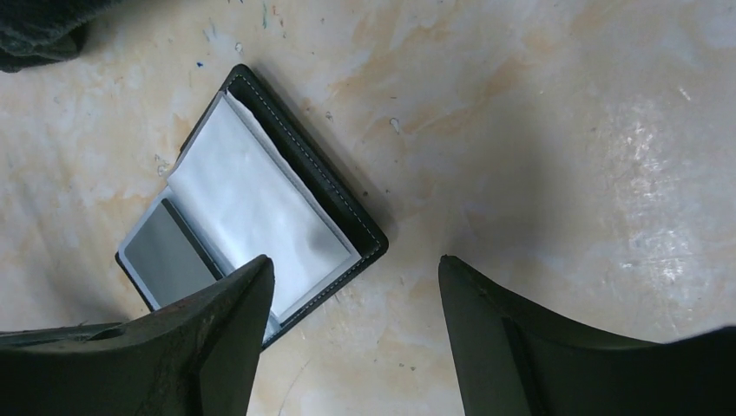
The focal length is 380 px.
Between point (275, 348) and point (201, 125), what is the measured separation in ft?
0.395

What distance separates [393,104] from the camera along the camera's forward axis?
0.150 metres

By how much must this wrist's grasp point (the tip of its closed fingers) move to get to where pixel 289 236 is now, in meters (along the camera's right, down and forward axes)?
(-0.031, -0.009, 0.017)

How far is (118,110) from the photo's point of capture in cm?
21.3

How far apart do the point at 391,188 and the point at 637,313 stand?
10.0 cm

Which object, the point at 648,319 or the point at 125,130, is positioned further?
the point at 125,130

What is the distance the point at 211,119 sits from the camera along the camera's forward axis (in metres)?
0.166

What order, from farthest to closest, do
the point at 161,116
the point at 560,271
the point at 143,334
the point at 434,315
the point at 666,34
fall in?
the point at 161,116
the point at 434,315
the point at 560,271
the point at 666,34
the point at 143,334

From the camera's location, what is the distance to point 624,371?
1.89 inches

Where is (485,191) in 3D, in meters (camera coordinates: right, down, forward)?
(0.045, -0.007, 0.143)

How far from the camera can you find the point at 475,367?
0.345 feet

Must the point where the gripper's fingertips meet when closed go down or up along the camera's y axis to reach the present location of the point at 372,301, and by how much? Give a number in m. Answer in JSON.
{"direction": "down", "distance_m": 0.021}

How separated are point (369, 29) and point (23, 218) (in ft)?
0.970

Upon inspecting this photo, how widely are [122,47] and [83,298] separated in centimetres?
17.8

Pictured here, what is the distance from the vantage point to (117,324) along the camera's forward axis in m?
0.252

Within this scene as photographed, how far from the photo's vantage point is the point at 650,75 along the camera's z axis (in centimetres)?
11.6

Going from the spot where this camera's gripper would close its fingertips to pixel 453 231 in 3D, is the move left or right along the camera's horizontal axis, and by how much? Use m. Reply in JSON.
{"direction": "right", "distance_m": 0.038}

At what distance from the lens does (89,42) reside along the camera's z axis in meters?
0.212

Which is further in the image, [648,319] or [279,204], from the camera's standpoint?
[279,204]

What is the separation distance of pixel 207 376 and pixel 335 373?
0.116 m

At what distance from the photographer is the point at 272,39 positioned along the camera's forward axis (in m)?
0.166

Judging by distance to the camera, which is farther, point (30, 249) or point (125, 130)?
point (30, 249)

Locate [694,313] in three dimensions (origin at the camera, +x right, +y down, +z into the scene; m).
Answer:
(0.109, 0.034, 0.124)

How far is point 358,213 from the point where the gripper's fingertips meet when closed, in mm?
20

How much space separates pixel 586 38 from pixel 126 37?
0.721 feet

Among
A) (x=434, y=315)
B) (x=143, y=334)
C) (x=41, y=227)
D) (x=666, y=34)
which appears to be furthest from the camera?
(x=41, y=227)

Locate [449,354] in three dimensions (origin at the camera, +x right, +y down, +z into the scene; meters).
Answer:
(0.035, 0.063, 0.162)
